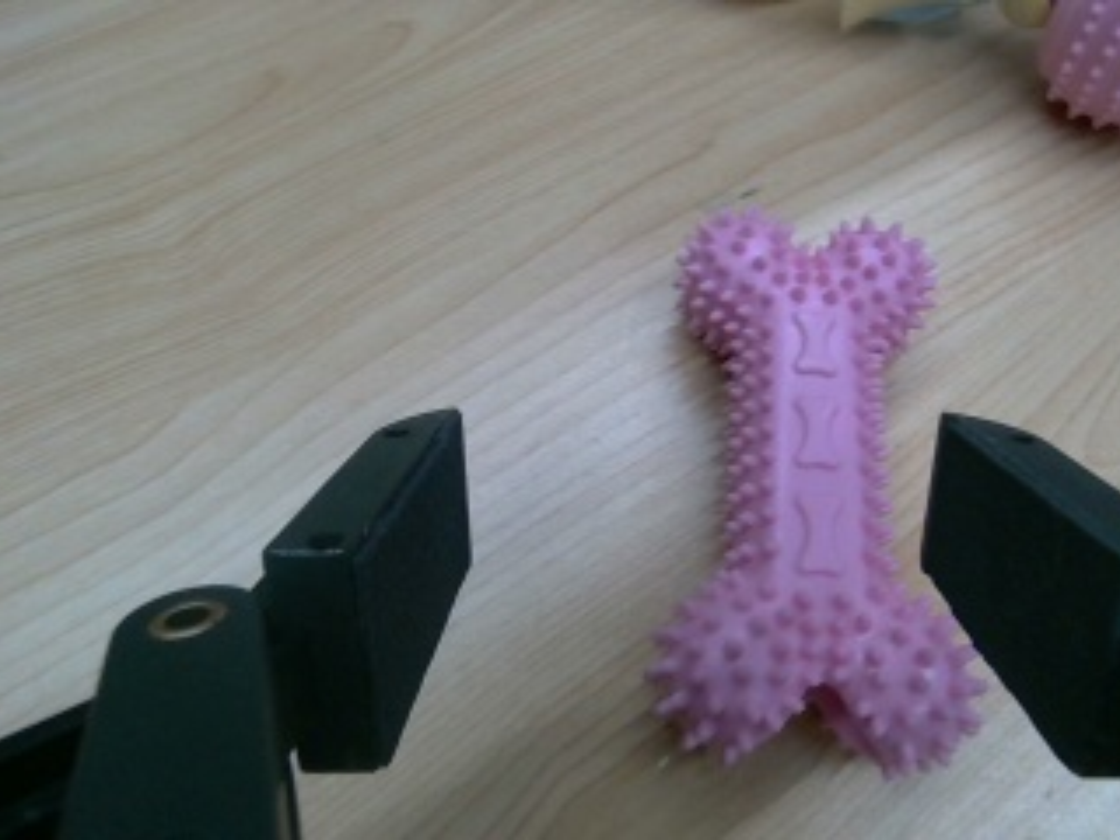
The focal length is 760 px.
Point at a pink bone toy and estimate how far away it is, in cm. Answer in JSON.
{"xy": [806, 509], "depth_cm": 13.9}
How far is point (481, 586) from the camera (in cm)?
16.1
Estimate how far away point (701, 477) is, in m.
0.173
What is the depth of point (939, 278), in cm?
19.9
